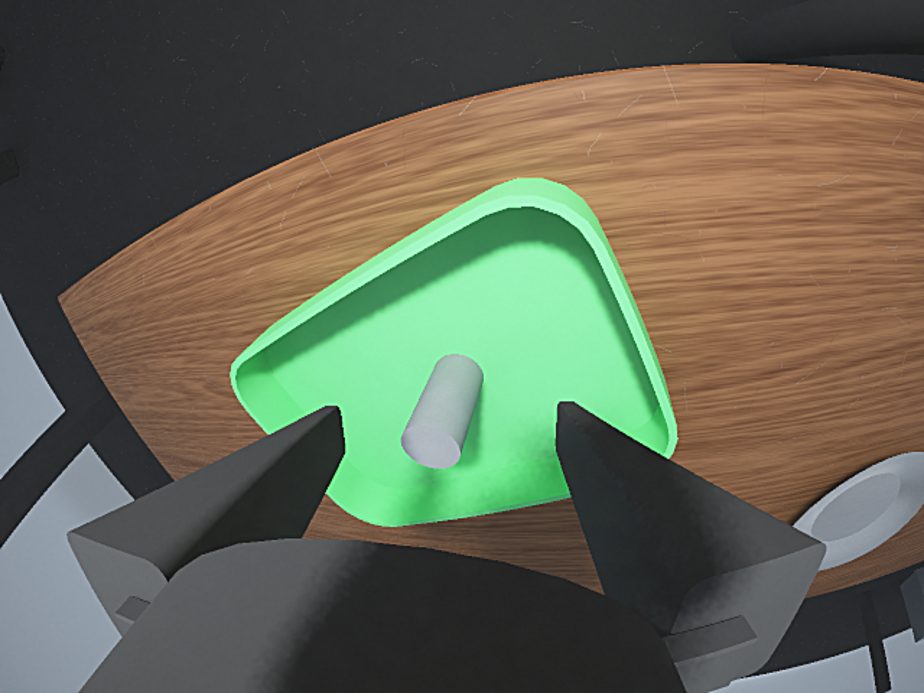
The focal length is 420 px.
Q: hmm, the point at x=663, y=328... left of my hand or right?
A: Right, I think.
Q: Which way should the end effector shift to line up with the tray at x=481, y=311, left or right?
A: For the tray, it's right.
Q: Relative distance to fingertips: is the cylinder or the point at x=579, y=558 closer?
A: It would be the cylinder.
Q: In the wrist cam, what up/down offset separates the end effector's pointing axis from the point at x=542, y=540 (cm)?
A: Move 20.3 centimetres down.
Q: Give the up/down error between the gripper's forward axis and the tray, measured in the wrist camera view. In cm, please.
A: It's 2.6 centimetres up.
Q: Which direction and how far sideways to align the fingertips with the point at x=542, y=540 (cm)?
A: 7.7 centimetres to the right or so.
